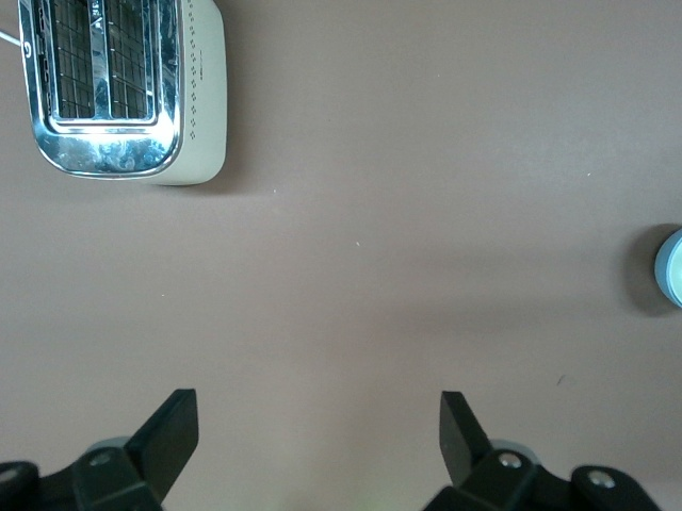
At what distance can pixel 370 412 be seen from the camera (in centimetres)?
62.9

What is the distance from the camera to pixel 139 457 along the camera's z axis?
0.377 feet

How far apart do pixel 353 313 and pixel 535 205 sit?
0.992 feet

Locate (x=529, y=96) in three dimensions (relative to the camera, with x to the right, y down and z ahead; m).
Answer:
(0.254, -0.225, 0.563)

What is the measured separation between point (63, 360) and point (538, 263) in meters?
0.722

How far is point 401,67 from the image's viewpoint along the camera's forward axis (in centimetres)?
55.9

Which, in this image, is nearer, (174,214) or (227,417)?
(174,214)

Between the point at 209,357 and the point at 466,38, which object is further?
the point at 209,357

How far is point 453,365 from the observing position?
2.027ft

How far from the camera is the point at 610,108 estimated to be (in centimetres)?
56.4

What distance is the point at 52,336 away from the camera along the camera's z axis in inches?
24.21

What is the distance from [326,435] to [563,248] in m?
0.450

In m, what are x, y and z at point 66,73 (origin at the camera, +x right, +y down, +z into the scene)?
(-0.287, -0.193, 0.424)

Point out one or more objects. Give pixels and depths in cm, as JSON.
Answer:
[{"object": "table", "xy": [320, 426], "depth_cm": 63.3}]

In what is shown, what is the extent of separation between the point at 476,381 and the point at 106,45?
0.628 m

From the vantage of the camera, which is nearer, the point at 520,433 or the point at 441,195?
the point at 441,195

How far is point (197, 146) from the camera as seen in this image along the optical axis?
0.459m

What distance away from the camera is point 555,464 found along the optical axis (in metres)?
0.639
